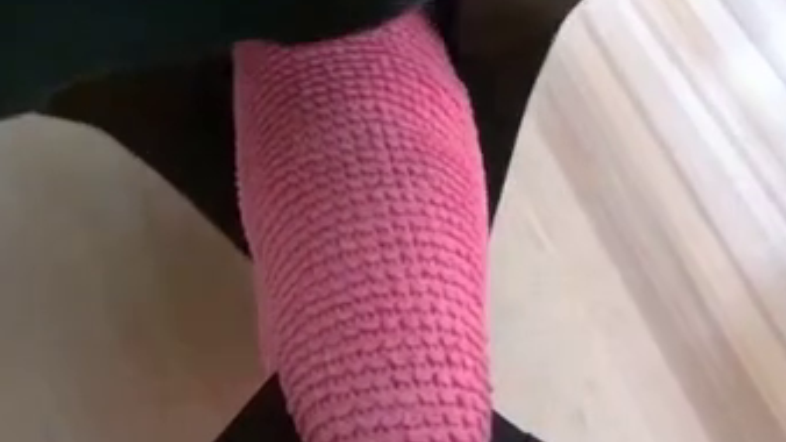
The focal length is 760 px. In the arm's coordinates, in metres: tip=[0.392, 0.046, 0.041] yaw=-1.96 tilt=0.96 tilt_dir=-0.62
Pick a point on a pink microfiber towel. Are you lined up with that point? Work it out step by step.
Pink microfiber towel: at (363, 261)
Where the gripper would land, going straight down: (361, 369)
Offset right in the picture ~ -0.013 m
Offset up in the picture ~ -0.002 m
Picture right, in the arm's axes = (cos(yaw), sin(yaw)) = (cos(-1.96), sin(-1.96)) = (-0.379, -0.925)
Picture up, in the arm's axes = (-sin(yaw), cos(yaw)) = (0.925, -0.379)
Move = offset right * picture right + offset up * picture up = -0.013 * (-0.379, -0.925) + (-0.002) * (0.925, -0.379) = (0.003, 0.013) m
Target = tip + move = (0.392, 0.046) + (0.003, 0.013) = (0.395, 0.059) m
Length of the move = sqrt(0.003**2 + 0.013**2) = 0.013 m
Lined up (within 0.02 m)? 0.013 < 0.02, so yes
